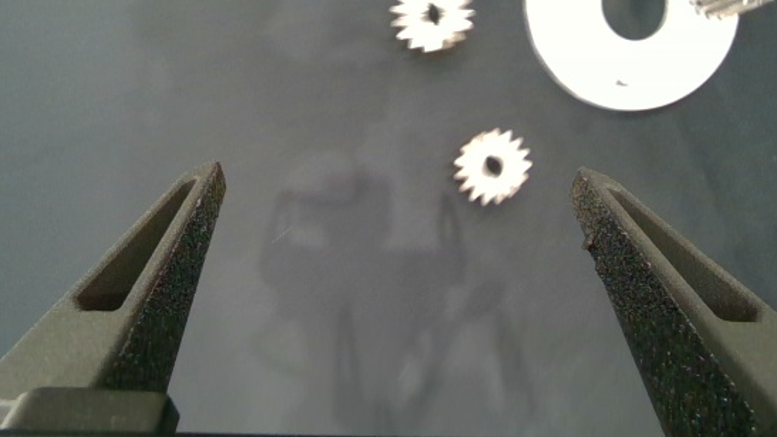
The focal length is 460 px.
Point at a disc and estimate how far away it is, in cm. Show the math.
Pixel: (587, 58)
Endpoints: (527, 24), (737, 24)
Size in the image = 737 - 527 = 210 px
Real size: about 13.6 cm
Depth = focal length * real size / size in the image = 460 * 13.6 / 210 = 29.8 cm
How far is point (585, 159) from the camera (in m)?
0.299
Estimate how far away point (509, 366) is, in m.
0.305
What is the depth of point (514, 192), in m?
0.298
